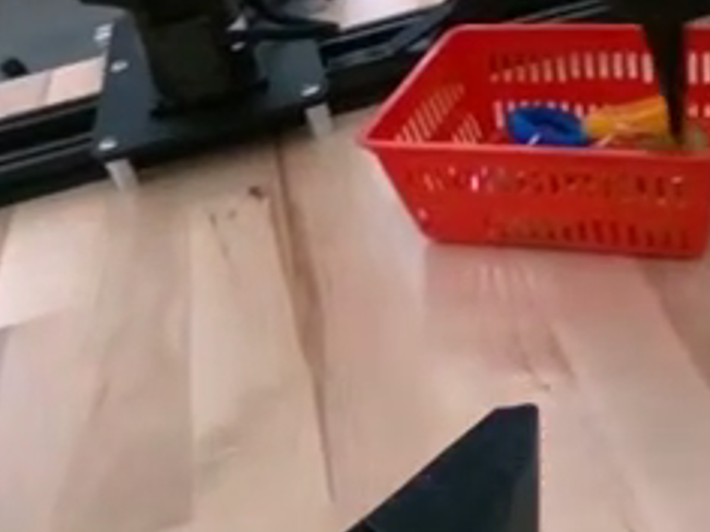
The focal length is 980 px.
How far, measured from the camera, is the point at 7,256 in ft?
1.731

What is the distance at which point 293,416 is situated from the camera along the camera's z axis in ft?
1.225

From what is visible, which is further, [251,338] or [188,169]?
[188,169]

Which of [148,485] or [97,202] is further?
[97,202]

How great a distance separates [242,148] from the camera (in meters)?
0.563

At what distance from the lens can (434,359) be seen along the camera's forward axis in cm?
37.6

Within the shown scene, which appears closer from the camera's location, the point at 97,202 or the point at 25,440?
the point at 25,440

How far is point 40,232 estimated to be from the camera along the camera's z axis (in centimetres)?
54.0

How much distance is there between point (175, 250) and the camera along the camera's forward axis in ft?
1.608

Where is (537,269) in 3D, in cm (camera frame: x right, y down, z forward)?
(7.7, 0.1, 40.4)

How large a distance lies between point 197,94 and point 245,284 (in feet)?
0.479

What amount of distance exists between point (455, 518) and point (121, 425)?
336 mm

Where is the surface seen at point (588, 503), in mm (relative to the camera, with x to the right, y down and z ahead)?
(74, 75, 300)

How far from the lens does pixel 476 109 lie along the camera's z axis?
48.5 centimetres

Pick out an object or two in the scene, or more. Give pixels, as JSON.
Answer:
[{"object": "red mesh tray", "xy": [567, 142]}]

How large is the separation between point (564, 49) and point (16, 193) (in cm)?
30.6

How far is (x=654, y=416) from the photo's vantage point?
32.1cm

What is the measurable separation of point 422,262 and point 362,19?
0.918 ft
